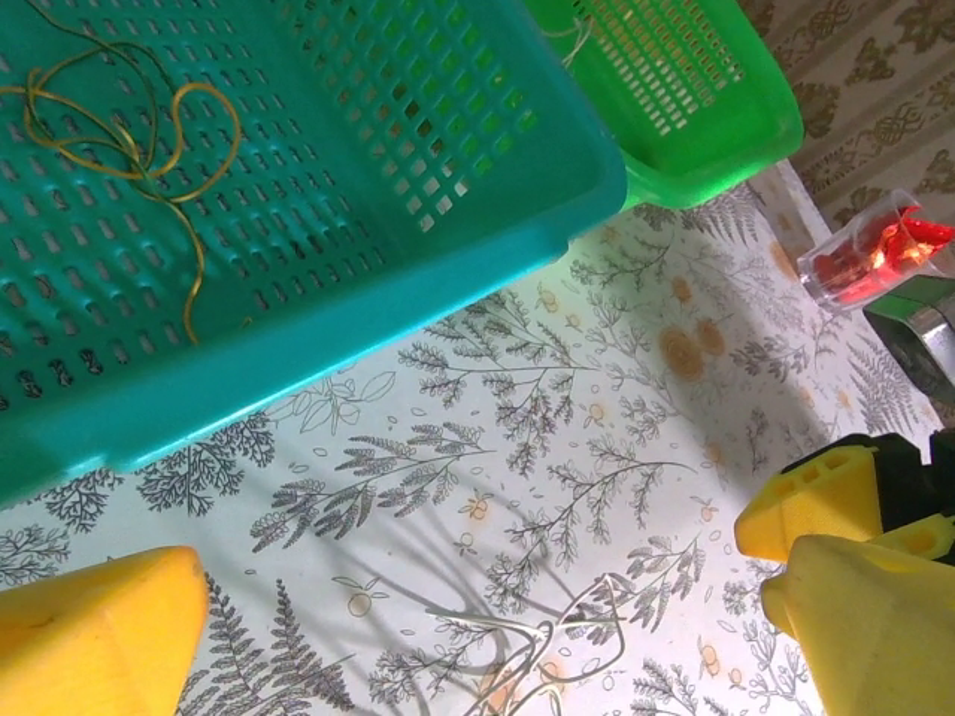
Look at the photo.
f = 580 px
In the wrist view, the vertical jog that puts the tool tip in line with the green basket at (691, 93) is 6 cm up.
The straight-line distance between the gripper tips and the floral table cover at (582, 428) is 22 cm.
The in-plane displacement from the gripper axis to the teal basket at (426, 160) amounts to 3 cm to the left and 4 cm up.
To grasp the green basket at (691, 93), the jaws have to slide right.
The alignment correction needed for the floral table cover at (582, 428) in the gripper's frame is 5 cm to the right and 9 cm down.
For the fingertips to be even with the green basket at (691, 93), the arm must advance 40 cm.
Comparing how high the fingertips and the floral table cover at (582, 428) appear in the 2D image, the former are lower.
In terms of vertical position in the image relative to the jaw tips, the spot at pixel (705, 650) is further down.
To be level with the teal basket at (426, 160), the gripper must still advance 21 cm.
